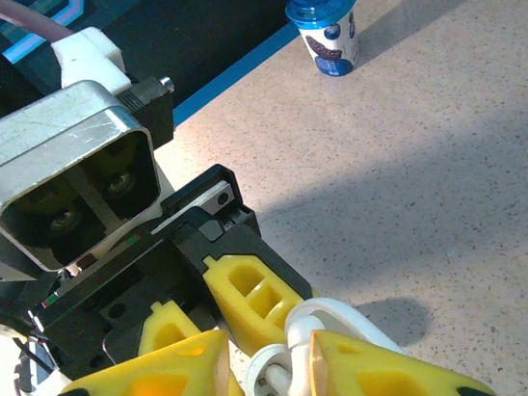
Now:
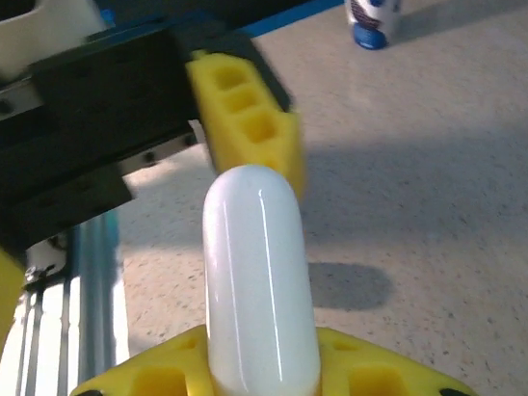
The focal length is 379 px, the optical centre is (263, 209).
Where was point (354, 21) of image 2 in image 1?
[315, 56]
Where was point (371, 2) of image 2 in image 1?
[327, 37]
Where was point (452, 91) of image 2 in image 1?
[427, 99]
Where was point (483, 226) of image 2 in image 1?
[497, 231]
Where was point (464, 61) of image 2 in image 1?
[430, 66]
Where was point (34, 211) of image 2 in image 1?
hidden
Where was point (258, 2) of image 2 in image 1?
[219, 54]
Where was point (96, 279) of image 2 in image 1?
hidden
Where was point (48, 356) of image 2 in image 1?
out of view
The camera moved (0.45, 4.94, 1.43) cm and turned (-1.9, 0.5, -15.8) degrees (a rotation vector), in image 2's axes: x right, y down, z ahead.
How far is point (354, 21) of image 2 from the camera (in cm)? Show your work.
Same point in image 1: (315, 56)
Lens distortion: small
Without the rotation = (315, 56) rotated by (1.9, -0.5, 15.8) degrees = (354, 61)
Disparity in y = 61 - 21 = 40 px
Pixels from centre = 61 - 209 = -148 px
Depth = (focal length * move down - pixels from centre * move ahead) / disparity = (379 * 4.94 - (-148) * 1.43) / 40 = (1872.26 - (-211.64)) / 40 = 2083.9 / 40 = 52.1 cm
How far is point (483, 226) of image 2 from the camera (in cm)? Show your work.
Same point in image 1: (497, 231)
Lens distortion: small
Without the rotation = (497, 231) rotated by (1.9, -0.5, 15.8) degrees = (479, 280)
Disparity in y = 280 - 226 = 54 px
Pixels from centre = 280 - 209 = 71 px
Depth = (focal length * move down - pixels from centre * move ahead) / disparity = (379 * 4.94 - 71 * 1.43) / 54 = (1872.26 - 101.53) / 54 = 1770.73 / 54 = 32.8 cm
